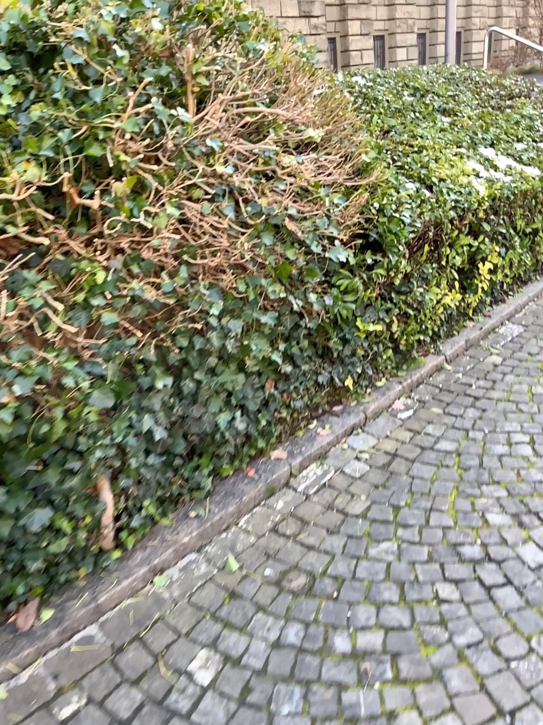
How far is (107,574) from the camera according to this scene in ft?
6.78

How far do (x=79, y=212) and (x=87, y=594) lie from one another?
4.14 ft

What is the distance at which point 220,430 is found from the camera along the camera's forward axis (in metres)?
2.42

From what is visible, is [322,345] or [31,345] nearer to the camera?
[31,345]

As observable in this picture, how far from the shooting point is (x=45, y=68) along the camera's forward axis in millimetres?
2189

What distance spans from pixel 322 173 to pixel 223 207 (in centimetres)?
61

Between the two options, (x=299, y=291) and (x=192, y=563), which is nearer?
(x=192, y=563)

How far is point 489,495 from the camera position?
2.38 meters

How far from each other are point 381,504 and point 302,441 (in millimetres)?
502

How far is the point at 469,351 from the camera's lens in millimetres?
3588

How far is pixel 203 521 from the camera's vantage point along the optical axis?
232 cm

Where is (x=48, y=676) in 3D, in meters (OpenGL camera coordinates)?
(-0.66, -0.96, -1.79)

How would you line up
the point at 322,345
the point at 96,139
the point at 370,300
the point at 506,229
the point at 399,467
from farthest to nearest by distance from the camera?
the point at 506,229
the point at 370,300
the point at 322,345
the point at 399,467
the point at 96,139

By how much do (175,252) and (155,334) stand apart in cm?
31

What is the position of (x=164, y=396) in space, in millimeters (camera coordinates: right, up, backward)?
(-383, -151, -2158)

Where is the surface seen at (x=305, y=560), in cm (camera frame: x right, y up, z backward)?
(13, -74, -216)

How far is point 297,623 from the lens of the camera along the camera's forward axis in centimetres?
191

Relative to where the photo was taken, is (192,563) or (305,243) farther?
(305,243)

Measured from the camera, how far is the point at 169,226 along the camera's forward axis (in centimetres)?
203

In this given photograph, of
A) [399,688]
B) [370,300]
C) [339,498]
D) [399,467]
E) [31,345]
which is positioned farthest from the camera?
[370,300]

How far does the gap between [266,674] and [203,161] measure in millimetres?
1733

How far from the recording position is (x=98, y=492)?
200cm

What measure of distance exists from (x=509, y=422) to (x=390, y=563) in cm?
114
